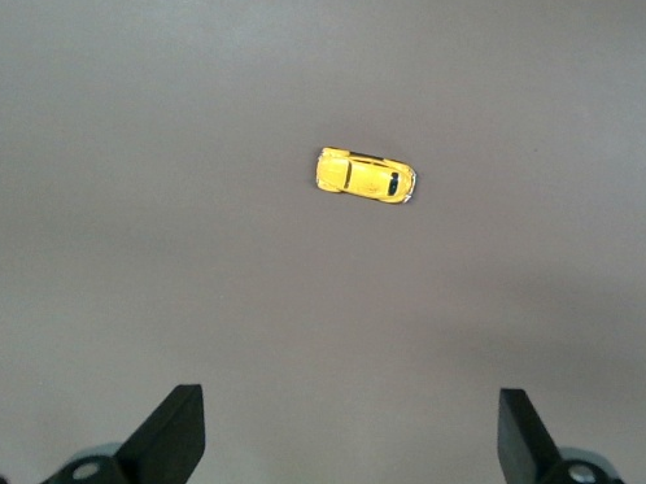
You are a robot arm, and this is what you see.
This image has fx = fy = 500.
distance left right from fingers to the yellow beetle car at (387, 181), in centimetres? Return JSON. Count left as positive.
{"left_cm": -1.3}

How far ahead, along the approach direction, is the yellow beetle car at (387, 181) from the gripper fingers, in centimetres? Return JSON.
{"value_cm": 38.6}

